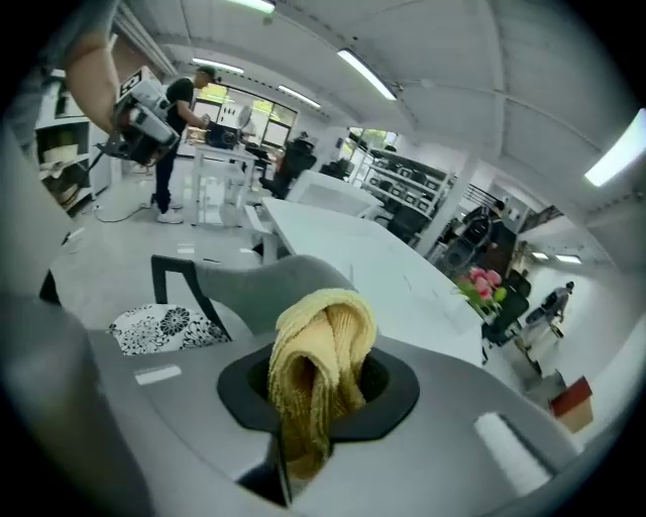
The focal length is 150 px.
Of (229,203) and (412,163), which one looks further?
(412,163)

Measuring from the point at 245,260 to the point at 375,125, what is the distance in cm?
472.5

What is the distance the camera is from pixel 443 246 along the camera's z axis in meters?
2.164

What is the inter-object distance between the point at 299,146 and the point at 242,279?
1902 mm

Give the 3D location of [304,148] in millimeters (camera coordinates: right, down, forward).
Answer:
(-231, -1298, 1667)

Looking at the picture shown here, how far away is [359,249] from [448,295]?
0.366m

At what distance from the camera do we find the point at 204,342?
0.309m

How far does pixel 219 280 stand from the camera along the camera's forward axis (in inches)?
12.34

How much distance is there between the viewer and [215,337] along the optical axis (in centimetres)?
33.9

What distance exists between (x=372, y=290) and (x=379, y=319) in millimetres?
72

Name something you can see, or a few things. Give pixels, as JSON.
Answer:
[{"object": "bunched yellow cloth", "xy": [317, 369]}]

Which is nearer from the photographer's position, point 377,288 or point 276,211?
point 377,288

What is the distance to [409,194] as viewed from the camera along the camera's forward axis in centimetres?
270.4

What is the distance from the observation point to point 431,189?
2295mm

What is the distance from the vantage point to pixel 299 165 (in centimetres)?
178.7

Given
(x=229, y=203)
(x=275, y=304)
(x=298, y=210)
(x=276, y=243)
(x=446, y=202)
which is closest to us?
(x=275, y=304)

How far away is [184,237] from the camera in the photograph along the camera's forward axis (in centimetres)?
111.0

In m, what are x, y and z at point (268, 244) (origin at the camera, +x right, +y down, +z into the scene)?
(-0.243, -0.040, 0.665)
